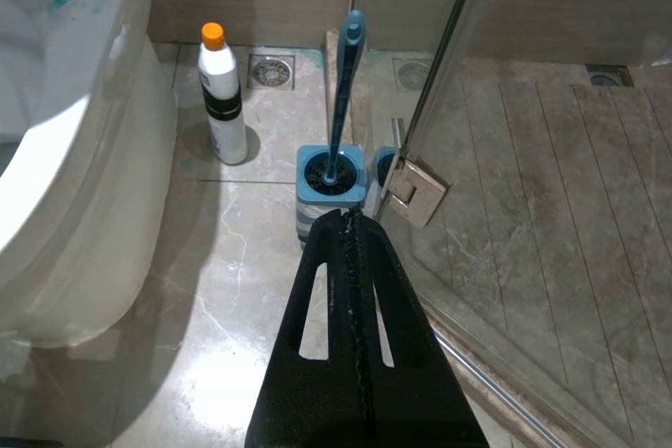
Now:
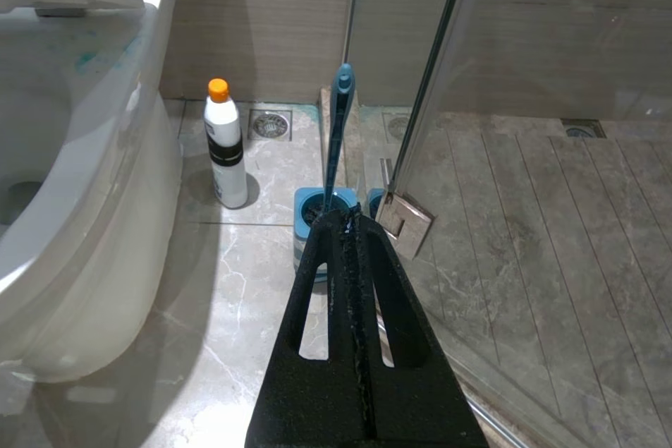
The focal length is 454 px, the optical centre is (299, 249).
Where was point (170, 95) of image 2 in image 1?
[162, 38]
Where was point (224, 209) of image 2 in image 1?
[223, 166]
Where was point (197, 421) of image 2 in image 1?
[197, 388]
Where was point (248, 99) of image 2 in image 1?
[247, 42]
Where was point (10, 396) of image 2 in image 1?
[8, 362]
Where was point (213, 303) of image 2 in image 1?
[212, 266]
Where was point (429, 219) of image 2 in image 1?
[443, 188]
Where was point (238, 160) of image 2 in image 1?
[236, 114]
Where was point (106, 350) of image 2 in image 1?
[103, 317]
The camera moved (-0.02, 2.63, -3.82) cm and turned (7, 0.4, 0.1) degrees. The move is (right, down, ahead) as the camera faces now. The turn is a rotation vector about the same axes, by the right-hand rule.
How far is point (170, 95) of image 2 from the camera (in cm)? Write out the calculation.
Same point in image 1: (162, 38)
Lens distortion: small
Corrected for the turn = (162, 38) rotated by (-7, -0.4, -0.1) degrees = (165, 102)
Shift in y = 102 - 95 = 7 px, too small to triangulate
Depth ≈ 103.5 cm
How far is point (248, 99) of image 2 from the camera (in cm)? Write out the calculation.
Same point in image 1: (247, 42)
Lens distortion: small
Corrected for the turn = (247, 42) rotated by (-7, -0.4, -0.1) degrees = (246, 106)
Shift in y = 106 - 99 = 7 px, too small to triangulate
Depth ≈ 104.3 cm
